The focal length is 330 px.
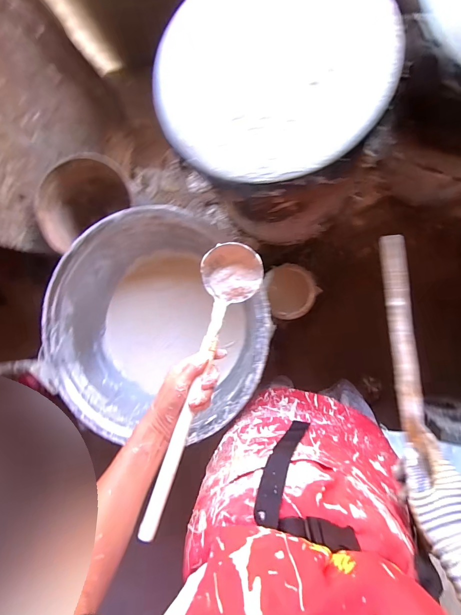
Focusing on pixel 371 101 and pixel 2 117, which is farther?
pixel 2 117

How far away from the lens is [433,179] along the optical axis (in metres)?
0.78

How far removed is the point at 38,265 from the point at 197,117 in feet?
5.01

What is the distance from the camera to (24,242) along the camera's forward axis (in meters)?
1.08

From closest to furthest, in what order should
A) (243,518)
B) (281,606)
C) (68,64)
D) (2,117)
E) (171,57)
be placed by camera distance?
(281,606) → (243,518) → (171,57) → (2,117) → (68,64)

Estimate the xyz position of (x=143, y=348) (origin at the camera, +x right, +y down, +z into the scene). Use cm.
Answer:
(-23.7, 11.1, 88.8)

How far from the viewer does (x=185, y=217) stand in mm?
714

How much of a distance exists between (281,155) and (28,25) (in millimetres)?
1103

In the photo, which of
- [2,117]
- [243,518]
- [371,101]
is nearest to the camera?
[243,518]

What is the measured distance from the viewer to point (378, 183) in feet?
2.96

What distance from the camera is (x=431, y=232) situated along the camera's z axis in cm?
127.3

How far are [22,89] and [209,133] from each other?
87.3 centimetres

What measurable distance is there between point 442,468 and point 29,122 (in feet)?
4.49

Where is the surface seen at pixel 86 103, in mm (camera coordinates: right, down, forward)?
(-571, -807, 1296)

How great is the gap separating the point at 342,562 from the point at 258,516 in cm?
10.1

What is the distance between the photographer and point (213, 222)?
1030mm

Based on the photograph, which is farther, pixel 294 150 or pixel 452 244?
pixel 452 244

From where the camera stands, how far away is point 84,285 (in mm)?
850

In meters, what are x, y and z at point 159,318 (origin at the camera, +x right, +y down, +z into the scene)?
(-0.190, 0.030, 0.877)

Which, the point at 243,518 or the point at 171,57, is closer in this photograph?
the point at 243,518

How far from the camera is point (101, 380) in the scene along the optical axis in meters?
0.85

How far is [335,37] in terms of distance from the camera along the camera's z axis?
0.52 meters

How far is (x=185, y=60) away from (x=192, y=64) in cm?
1.9
